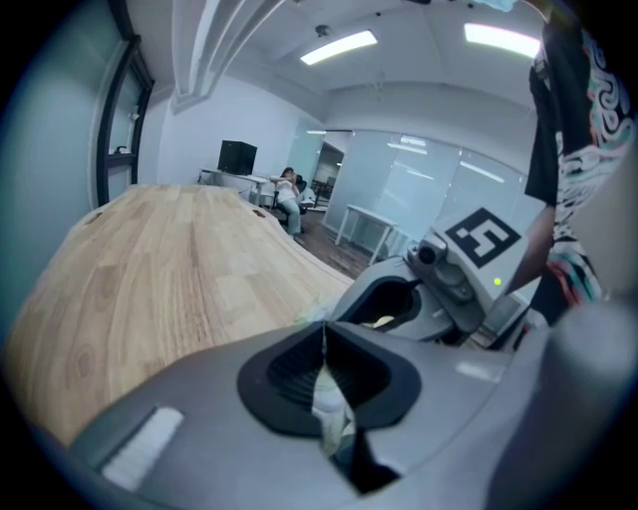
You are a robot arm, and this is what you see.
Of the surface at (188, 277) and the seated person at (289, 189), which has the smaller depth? The surface at (188, 277).
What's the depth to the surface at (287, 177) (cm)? Approx. 247.8 centimeters.
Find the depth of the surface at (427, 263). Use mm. Approx. 125 millimeters.
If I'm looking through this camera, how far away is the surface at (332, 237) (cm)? Approx. 323.4 centimeters.
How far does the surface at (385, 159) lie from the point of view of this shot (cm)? Approx. 263.3 centimeters.
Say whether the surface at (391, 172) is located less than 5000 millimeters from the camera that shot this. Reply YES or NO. YES.
